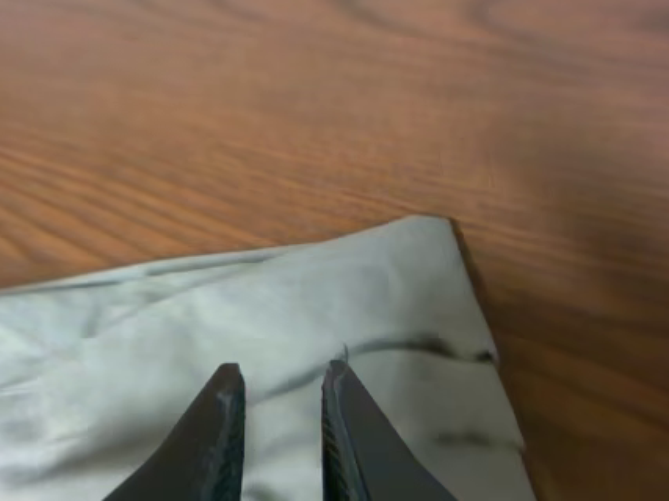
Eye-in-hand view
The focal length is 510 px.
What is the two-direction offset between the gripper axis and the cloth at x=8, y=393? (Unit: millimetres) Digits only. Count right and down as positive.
(-138, 114)

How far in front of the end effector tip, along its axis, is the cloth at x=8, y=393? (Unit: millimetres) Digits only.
120

